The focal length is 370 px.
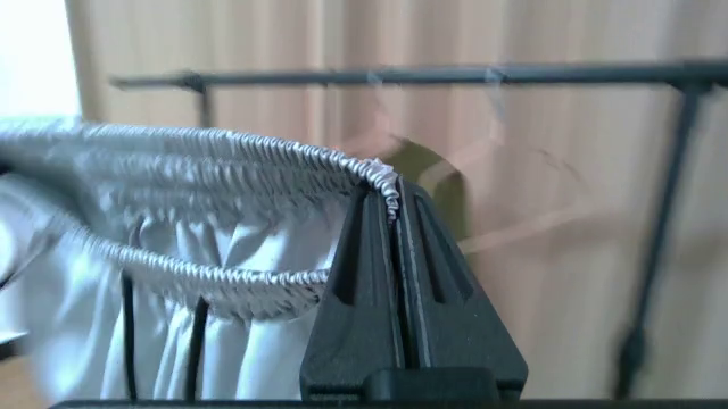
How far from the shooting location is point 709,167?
52.8 cm

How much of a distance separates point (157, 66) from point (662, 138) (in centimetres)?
100.4

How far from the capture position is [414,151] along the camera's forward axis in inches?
24.14

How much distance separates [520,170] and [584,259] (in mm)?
187

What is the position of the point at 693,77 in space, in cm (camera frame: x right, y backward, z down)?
(29.5, -32.5, -11.4)

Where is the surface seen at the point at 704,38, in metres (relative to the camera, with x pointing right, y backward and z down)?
(0.460, -0.490, -0.226)

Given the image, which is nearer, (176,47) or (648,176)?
(648,176)

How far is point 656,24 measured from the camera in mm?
501

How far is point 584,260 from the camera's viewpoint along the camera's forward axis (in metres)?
0.628

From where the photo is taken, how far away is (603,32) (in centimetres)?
52.4

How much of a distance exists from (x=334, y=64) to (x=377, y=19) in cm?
11.2

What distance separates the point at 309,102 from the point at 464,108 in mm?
301

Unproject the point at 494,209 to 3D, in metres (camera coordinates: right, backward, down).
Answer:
(0.239, -0.666, 0.007)

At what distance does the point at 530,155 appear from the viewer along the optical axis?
0.618m

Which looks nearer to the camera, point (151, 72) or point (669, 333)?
point (669, 333)

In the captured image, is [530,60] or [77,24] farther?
[77,24]

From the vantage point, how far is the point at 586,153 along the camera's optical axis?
1.915ft

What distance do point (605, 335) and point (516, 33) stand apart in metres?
0.539

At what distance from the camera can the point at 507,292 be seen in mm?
699

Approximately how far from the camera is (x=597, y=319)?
2.111ft

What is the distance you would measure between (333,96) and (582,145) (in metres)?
0.444
